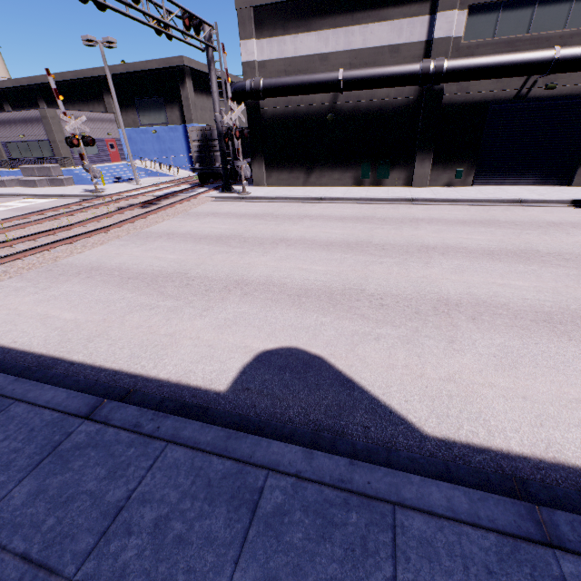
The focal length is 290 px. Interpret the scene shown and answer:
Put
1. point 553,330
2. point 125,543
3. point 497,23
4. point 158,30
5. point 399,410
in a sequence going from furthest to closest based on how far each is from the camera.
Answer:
point 497,23, point 158,30, point 553,330, point 399,410, point 125,543

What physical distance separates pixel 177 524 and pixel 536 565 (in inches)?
119

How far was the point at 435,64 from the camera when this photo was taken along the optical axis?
14844mm

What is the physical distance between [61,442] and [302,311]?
4377mm

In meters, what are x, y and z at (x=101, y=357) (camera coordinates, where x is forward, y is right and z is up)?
(5.25, -3.42, -1.21)

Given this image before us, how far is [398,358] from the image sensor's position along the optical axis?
4918 mm

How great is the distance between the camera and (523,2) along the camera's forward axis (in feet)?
46.2

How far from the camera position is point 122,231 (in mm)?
12594

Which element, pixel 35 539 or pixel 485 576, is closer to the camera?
pixel 485 576

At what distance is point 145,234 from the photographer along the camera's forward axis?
12.3 m

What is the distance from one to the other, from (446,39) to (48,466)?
22.1 m

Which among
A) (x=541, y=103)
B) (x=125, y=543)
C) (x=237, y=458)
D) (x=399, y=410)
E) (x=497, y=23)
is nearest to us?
(x=125, y=543)

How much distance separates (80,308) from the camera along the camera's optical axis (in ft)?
22.6

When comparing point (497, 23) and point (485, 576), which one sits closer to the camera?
point (485, 576)

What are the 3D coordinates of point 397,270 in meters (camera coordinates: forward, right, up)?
(8.10, 2.97, 0.57)

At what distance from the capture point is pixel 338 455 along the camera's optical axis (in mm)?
3389

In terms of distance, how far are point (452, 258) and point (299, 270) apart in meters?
4.64

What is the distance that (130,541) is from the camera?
257 centimetres

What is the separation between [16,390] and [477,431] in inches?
250

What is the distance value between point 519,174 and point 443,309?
16813mm

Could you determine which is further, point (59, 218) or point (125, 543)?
point (59, 218)

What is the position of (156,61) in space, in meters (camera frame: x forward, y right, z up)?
(28.98, -13.36, 22.87)

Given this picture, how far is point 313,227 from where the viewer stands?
12.3 meters
